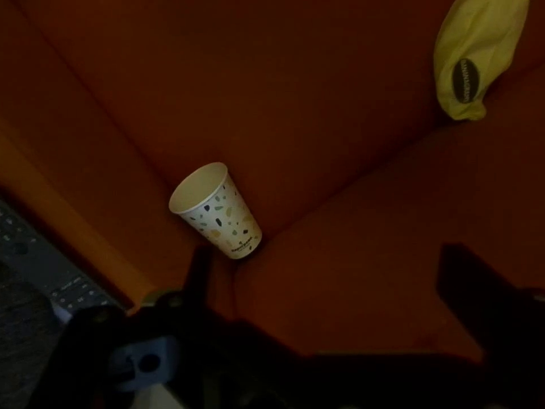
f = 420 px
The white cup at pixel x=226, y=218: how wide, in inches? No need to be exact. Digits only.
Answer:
3
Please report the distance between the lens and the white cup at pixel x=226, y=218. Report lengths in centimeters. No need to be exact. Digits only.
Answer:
51
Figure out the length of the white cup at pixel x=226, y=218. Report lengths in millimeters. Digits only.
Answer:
130
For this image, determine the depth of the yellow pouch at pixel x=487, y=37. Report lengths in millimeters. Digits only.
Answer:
477
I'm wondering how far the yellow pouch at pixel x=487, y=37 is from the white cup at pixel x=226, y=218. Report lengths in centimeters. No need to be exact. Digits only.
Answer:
37
